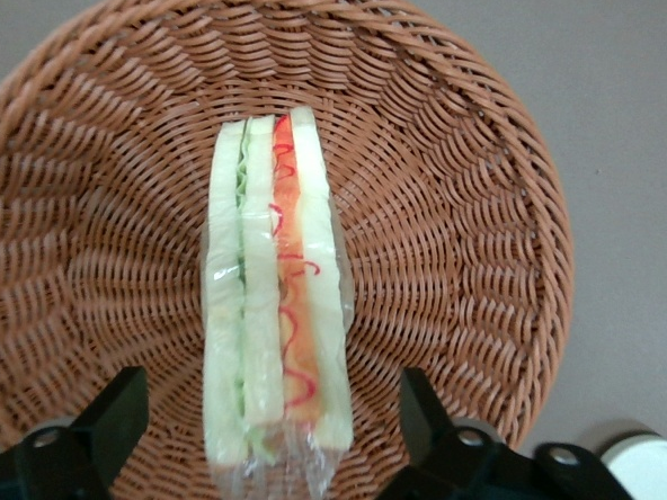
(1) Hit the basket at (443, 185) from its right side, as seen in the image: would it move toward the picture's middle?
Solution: yes
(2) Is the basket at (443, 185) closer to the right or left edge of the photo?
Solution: right
